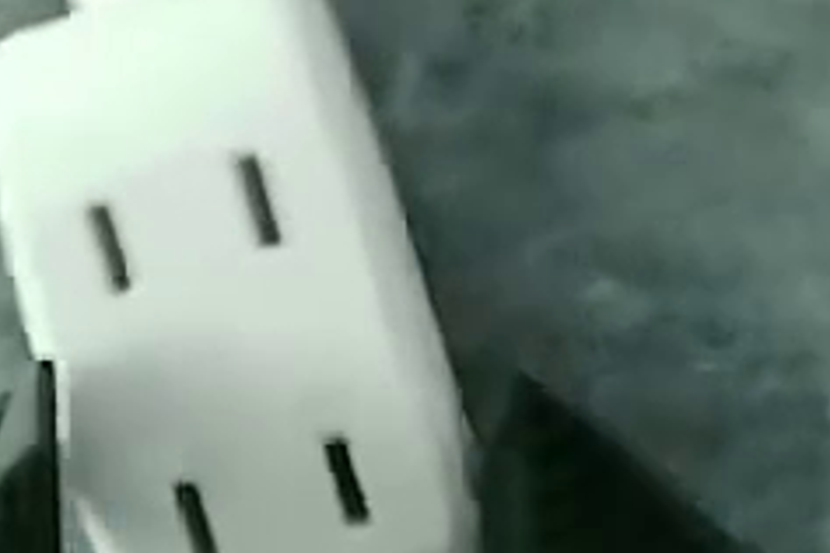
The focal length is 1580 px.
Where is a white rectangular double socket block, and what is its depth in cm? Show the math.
Position in the image: (211, 260)
Opposite edges: (25, 318), (399, 212)
Apparent size = sqrt((399 - 25)^2 + (318 - 212)^2) = 389 px
Real size ≈ 2.8 cm
Distance = focal length * real size / apparent size = 1580 * 2.8 / 389 = 11.4 cm
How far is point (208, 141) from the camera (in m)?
0.11
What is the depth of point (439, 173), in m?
0.14
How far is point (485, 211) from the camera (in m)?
0.14
